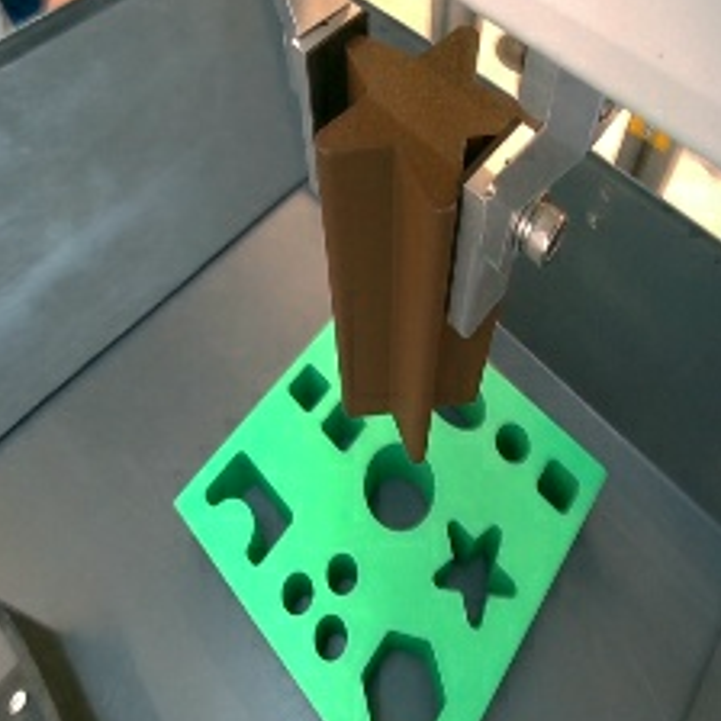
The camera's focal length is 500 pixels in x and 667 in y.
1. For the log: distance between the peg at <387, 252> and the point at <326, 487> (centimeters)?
25.5cm
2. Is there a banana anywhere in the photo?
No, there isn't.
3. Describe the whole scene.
A metal gripper holds a brown, star-shaped peg upright above a green board. The board has cut-outs in various shapes, including circles, rounded squares and a hexagon. It lies on a grey surface with dark grey walls around it.
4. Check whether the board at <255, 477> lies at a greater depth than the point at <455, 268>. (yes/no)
Yes
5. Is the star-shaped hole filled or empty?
Empty
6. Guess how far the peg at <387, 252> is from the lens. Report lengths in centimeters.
13.2cm
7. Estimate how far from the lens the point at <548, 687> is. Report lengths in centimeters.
35.3cm
